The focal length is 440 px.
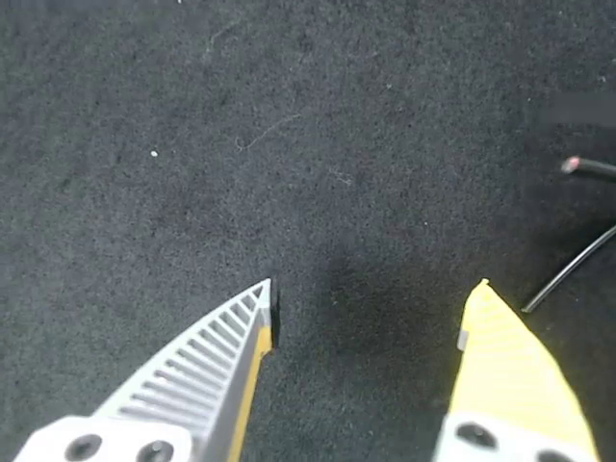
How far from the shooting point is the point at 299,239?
0.149 meters

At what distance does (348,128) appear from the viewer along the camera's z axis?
0.148 m

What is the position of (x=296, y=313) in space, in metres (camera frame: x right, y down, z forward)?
(0.000, 0.030, 0.149)

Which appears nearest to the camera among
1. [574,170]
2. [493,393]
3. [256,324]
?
[493,393]

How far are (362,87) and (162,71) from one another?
0.069 metres

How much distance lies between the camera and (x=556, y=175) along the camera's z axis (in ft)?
0.476

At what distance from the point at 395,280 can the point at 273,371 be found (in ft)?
0.168

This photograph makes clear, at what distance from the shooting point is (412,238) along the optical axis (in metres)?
0.147

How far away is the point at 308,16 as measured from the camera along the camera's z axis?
0.486ft

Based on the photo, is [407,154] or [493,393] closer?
[493,393]

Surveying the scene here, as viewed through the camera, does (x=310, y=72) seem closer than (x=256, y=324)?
No

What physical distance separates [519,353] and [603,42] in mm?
116

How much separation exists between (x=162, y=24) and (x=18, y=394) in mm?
138

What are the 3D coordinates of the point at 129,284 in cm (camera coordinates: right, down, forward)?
(-5.8, 2.0, 15.1)

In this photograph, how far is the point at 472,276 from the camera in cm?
14.6

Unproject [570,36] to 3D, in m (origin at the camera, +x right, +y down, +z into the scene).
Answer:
(0.090, -0.063, 0.145)

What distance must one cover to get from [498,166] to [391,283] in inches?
2.06

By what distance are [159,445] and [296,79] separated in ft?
0.384

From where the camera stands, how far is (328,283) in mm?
148

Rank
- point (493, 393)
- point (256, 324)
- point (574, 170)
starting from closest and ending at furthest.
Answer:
point (493, 393) < point (256, 324) < point (574, 170)

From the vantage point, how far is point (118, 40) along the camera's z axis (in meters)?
0.151

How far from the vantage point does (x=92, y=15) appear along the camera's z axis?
152 mm
